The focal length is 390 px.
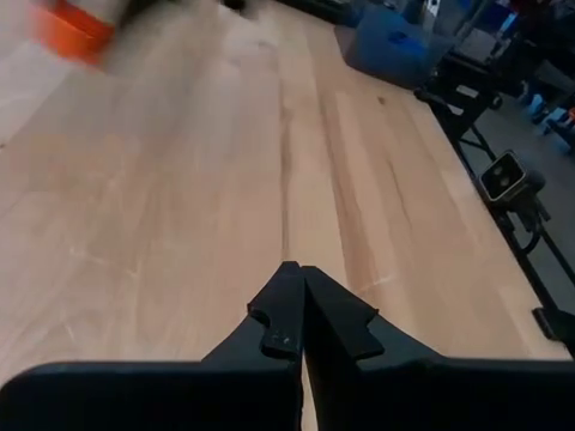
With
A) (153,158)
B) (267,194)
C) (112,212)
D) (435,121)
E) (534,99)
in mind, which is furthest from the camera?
(534,99)

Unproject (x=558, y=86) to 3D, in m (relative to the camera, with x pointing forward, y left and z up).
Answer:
(3.419, -2.290, 1.091)

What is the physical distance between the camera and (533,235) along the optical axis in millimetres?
399

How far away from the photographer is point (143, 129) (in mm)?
298

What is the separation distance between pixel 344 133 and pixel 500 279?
20.5cm

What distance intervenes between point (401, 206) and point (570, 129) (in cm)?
378.6

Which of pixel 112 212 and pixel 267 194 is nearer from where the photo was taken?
pixel 112 212

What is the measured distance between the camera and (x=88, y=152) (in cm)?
25.9

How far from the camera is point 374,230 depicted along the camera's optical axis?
1.061 ft

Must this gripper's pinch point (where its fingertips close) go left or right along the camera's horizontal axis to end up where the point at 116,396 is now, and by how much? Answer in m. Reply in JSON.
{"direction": "left", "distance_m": 0.018}

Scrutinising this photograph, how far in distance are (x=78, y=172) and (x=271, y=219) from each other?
134 mm

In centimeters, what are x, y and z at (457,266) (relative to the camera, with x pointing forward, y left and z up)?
(33.3, -14.1, -4.3)

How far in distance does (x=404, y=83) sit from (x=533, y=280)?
354 mm

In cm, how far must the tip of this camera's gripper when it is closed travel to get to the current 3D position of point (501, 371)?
7.6

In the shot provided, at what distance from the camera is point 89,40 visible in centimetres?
22.6

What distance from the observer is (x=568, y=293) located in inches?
72.65

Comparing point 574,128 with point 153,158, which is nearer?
point 153,158

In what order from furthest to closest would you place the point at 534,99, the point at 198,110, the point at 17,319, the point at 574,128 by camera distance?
the point at 534,99 > the point at 574,128 > the point at 198,110 > the point at 17,319

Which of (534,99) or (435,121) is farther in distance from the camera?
(534,99)

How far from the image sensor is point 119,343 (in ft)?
0.59

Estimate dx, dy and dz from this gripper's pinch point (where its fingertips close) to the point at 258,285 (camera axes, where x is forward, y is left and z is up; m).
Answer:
(0.127, 0.021, -0.023)

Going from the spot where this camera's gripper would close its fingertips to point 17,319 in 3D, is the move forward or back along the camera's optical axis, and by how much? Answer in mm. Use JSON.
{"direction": "forward", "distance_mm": 59}

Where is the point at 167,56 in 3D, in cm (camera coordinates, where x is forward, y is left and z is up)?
(39.5, 12.5, 16.5)

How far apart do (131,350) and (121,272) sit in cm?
4.6

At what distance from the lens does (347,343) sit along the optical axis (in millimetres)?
64

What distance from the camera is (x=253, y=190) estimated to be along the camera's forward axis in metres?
0.30

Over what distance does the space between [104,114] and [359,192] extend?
0.22m
